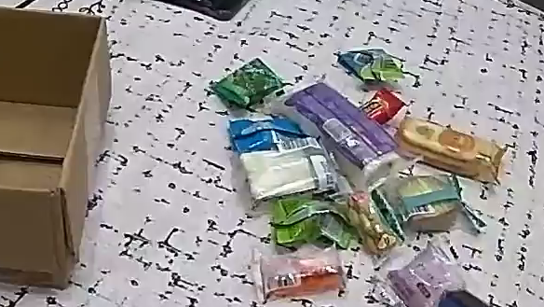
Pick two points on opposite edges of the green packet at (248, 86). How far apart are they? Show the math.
Physical size: about 5.2 cm
Opposite edges: (224, 100), (274, 72)
Apparent size = sqrt((274 - 224)^2 + (100 - 72)^2) = 57 px
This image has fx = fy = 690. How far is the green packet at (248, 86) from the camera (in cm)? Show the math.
Distance from the camera = focal length * physical size / apparent size = 690 * 5.2 / 57 = 62.9 cm
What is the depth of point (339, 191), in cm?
53.2
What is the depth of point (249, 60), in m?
0.683
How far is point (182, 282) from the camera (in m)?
0.478
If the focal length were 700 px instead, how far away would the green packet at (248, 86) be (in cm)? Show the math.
Distance from the camera = focal length * physical size / apparent size = 700 * 5.2 / 57 = 63.9 cm
